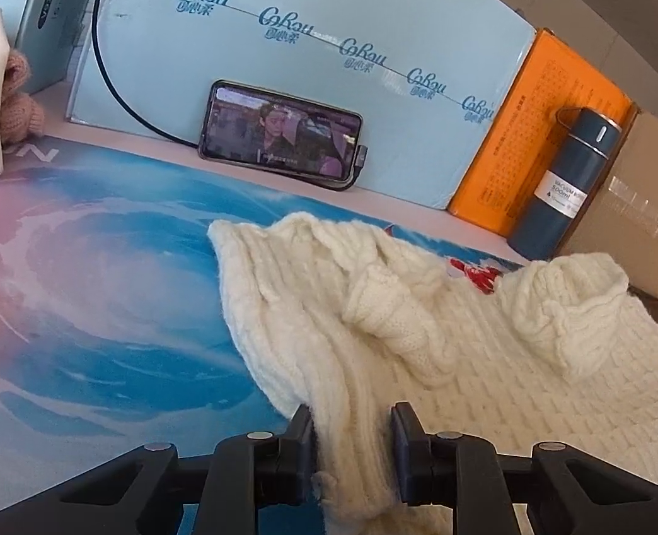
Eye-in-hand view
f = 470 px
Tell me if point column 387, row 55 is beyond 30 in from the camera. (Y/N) N.
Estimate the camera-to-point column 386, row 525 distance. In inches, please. Roughly 4.8 in.
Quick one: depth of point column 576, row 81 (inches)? Roughly 21.7 in.
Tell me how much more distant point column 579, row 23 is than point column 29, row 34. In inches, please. Roughly 138.2 in.
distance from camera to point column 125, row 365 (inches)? Roughly 6.6 in.
